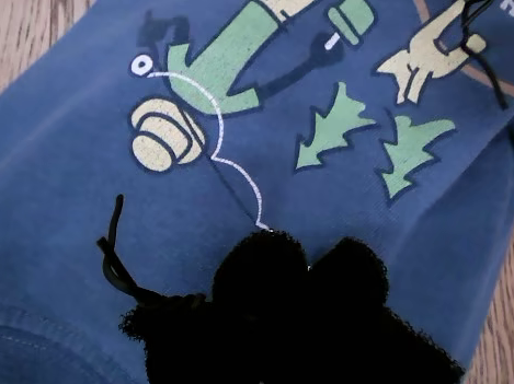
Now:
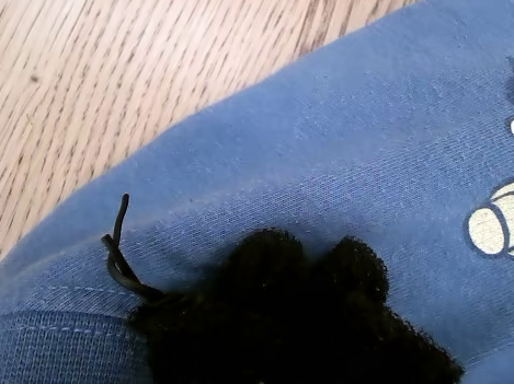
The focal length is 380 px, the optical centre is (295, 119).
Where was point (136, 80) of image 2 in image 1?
out of view
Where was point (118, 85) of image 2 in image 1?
out of view
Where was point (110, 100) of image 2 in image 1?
out of view
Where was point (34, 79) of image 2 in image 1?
out of view
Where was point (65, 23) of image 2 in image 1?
out of view
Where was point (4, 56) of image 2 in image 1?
out of view
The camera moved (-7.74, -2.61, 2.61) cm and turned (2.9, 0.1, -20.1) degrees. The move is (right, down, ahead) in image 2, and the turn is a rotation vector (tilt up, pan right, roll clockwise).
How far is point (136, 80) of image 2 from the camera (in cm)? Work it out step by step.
Same point in image 1: out of view, so can't triangulate
Depth ≈ 10.4 cm
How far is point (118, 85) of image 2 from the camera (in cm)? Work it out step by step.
Same point in image 1: out of view, so can't triangulate
Depth ≈ 10.3 cm
